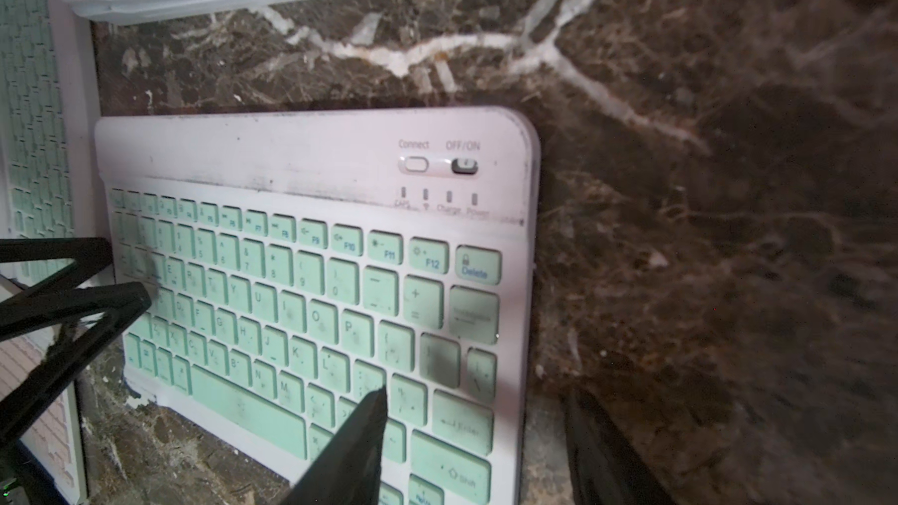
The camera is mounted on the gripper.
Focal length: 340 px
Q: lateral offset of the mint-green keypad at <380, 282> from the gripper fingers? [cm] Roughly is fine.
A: left 3cm
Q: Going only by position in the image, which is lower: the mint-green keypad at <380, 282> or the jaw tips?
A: the jaw tips
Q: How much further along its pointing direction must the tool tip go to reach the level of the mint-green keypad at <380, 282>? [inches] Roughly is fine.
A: 1in
